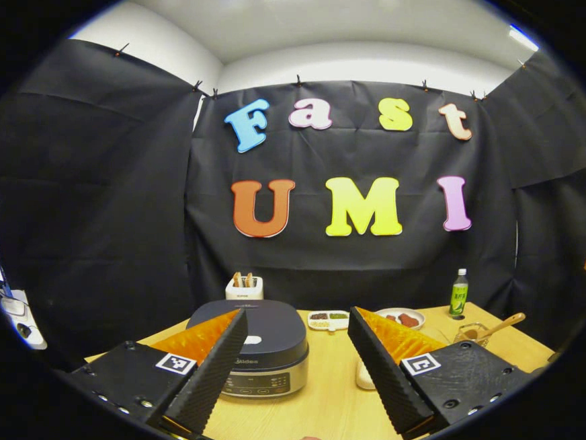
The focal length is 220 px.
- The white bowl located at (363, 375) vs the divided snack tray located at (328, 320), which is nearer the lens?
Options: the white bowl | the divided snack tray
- the white bowl
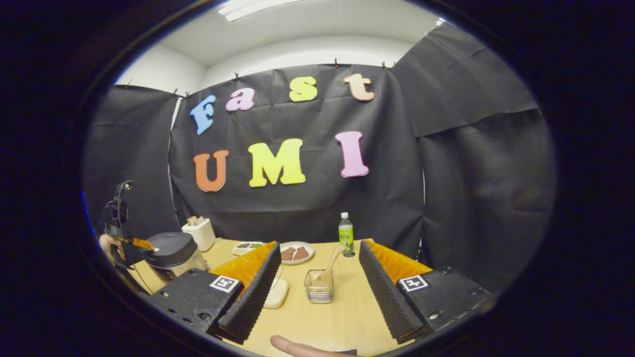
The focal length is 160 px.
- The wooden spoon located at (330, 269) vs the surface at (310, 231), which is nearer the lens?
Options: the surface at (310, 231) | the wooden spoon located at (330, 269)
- the wooden spoon located at (330, 269)
